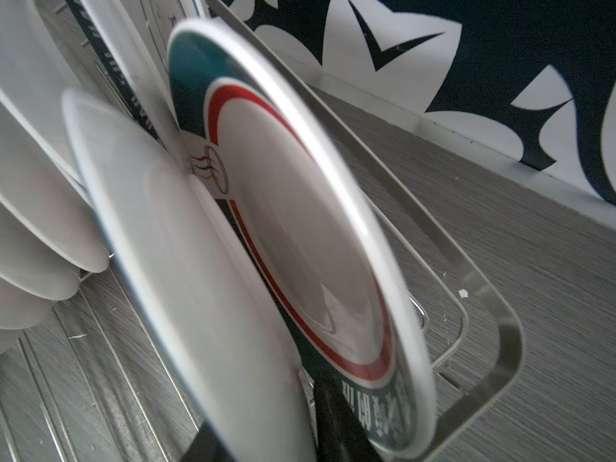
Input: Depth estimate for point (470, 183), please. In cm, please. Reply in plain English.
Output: The depth of point (470, 183) is 25.3cm.
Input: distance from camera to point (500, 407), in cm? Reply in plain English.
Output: In this image, the depth of point (500, 407) is roughly 21.5cm.
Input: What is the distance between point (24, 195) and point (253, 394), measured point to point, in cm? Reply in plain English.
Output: Straight-line distance, point (24, 195) to point (253, 394): 14.2cm.
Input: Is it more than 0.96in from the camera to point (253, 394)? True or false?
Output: true
